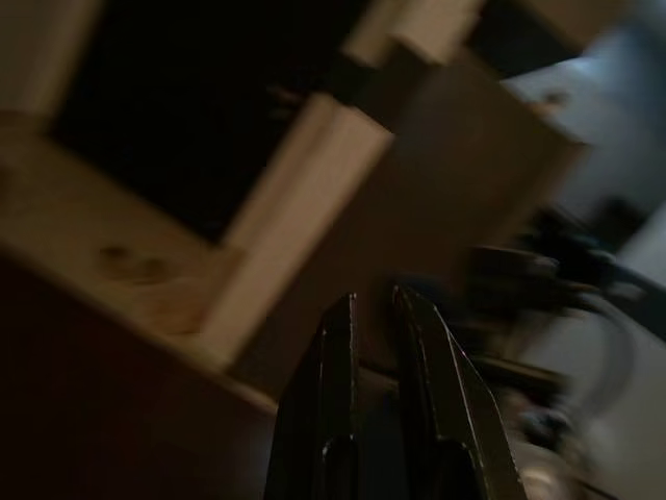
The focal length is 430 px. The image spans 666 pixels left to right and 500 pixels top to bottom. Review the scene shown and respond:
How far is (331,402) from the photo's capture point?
0.246 ft

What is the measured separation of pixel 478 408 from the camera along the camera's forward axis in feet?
0.238

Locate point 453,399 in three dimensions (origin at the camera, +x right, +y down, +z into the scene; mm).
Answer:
(20, 26, 72)

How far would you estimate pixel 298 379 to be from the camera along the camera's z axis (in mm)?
83

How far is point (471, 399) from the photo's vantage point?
0.074 meters

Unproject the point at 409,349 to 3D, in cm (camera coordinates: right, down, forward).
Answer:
(1.4, 2.0, 8.3)

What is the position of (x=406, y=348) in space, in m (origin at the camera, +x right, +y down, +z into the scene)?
(0.014, 0.020, 0.085)

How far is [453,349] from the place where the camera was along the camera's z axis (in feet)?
0.274

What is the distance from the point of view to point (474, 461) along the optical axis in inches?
2.55

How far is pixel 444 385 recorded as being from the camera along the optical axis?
0.074 m

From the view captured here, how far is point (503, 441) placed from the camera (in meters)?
0.069

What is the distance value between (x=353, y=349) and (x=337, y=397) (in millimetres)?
12

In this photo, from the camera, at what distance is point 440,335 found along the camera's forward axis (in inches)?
3.39
